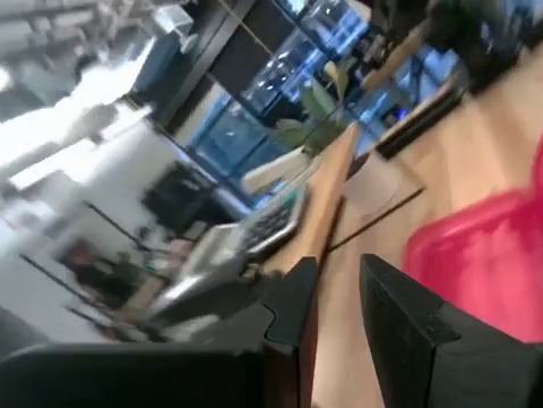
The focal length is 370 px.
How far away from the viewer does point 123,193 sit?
3819mm

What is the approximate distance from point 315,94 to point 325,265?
0.291 meters

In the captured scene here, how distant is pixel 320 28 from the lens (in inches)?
135.26

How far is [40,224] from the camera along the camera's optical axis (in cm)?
349.1

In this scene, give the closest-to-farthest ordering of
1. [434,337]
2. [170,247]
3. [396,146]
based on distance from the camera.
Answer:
[434,337] < [396,146] < [170,247]

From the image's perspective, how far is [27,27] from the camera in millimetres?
3035

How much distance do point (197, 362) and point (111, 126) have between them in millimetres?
4286

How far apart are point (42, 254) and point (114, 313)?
3.017 feet

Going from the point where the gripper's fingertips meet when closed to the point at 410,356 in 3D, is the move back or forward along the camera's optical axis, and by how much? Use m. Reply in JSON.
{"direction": "back", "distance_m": 0.044}

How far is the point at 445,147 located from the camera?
57.5 cm

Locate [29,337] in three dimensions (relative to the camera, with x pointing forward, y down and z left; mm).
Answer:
(3260, 1129, 2040)

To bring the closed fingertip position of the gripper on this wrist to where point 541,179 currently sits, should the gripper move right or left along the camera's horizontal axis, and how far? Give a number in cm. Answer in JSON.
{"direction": "right", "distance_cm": 23.0}

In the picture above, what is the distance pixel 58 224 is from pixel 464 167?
3804 mm

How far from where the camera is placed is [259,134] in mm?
3965

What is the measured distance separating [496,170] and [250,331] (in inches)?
17.90

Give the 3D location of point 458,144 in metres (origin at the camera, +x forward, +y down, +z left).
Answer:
(0.541, -0.092, -0.289)

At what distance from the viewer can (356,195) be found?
0.599 meters

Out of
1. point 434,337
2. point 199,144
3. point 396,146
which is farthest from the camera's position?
point 199,144

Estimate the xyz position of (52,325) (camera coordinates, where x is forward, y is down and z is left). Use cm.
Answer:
(334.2, 106.4, 190.3)

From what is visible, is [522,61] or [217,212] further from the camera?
[217,212]

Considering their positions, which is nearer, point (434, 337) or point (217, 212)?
point (434, 337)

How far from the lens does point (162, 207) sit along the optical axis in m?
3.811

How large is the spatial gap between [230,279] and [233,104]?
3849 mm

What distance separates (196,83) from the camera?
4028 mm

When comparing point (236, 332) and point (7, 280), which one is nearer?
point (236, 332)

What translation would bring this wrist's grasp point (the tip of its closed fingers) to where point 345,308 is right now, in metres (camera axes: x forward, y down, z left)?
(0.375, 0.120, -0.080)

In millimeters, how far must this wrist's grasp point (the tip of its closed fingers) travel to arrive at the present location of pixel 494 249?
298
